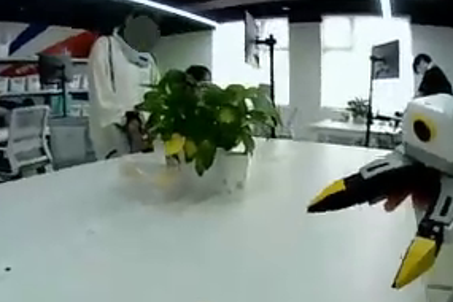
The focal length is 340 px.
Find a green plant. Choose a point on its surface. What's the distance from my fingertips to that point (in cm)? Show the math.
Where the fingertips would meet: pixel (213, 300), depth ≈ 12.4 cm
Green plant: pixel (201, 118), depth ≈ 81.5 cm
Forward = object depth - fingertip depth = 81.5 - 12.4 = 69.1 cm
Right of the fingertips ≈ -4.3 cm
Down from the fingertips ≈ -18.0 cm
Total distance = √(forward² + right² + down²) = √(69.1² + (-4.3)² + (-18.0)²) = 71.5 cm
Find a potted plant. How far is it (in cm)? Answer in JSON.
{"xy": [356, 105], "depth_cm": 395.1}
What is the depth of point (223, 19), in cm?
573.8
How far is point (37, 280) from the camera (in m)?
0.432
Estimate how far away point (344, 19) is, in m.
5.130
